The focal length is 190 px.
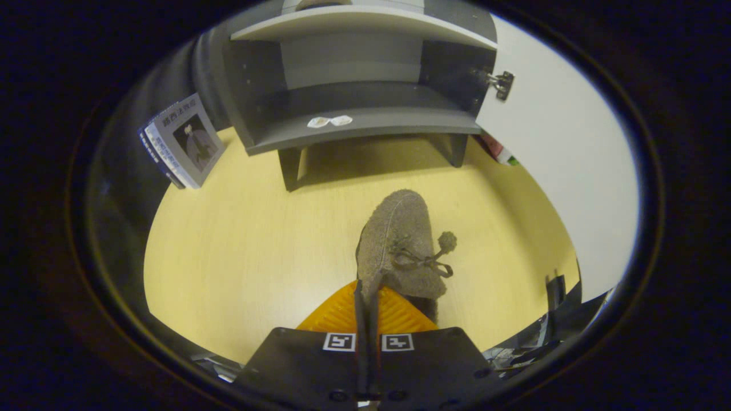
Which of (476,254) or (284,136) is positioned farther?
(476,254)

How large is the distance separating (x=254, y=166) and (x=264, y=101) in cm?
17.3

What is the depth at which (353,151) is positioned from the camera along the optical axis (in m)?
0.362

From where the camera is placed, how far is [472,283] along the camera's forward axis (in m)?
0.237

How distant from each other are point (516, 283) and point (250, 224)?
0.478 meters

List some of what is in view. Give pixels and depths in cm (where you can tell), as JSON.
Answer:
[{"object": "grey-brown shoe", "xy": [400, 239]}, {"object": "grey cabinet", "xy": [365, 123], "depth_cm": 21.6}]

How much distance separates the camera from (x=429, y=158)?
1.225 ft

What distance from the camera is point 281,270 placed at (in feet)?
0.762

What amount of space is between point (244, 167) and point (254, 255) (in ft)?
0.790

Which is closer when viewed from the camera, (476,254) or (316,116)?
(316,116)

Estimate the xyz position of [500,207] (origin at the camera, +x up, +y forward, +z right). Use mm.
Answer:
(13, 321, 269)

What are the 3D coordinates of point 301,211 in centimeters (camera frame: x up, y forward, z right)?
(0.2, 28.3, -11.0)

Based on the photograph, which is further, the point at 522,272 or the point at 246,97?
the point at 522,272

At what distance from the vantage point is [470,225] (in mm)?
293

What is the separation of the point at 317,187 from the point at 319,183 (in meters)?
0.010

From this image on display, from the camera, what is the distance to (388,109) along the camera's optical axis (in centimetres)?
24.9

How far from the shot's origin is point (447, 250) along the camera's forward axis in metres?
0.266

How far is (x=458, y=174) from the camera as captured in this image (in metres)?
0.359
